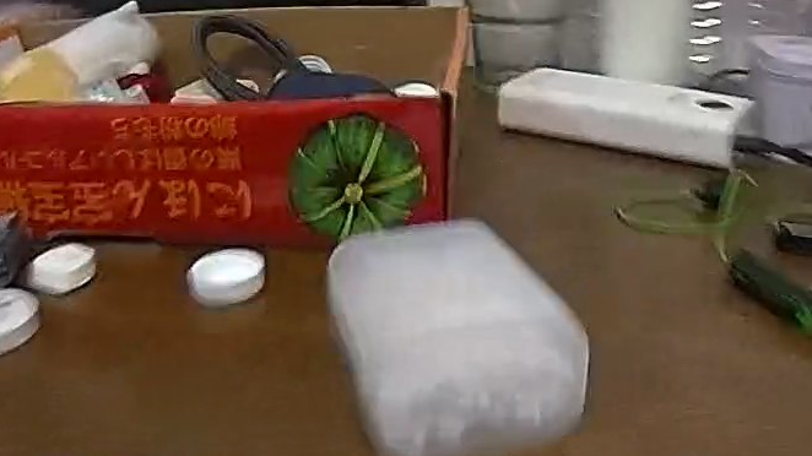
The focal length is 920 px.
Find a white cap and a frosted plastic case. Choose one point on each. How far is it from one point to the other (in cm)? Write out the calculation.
White cap: pixel (227, 281), depth ≈ 36.3 cm
Frosted plastic case: pixel (456, 342), depth ≈ 26.1 cm
Gap across the image ≈ 8.6 cm
Depth gap = 36.3 - 26.1 = 10.2 cm
Straight-line distance = √(gap across the image² + depth gap²) = √(8.6² + 10.2²) = 13.3 cm
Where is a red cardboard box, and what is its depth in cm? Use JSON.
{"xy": [141, 189], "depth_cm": 39.8}
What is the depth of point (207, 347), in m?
0.33
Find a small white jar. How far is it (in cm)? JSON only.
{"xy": [61, 269], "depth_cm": 37.7}
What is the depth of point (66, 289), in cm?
37.6
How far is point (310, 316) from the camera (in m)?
0.35
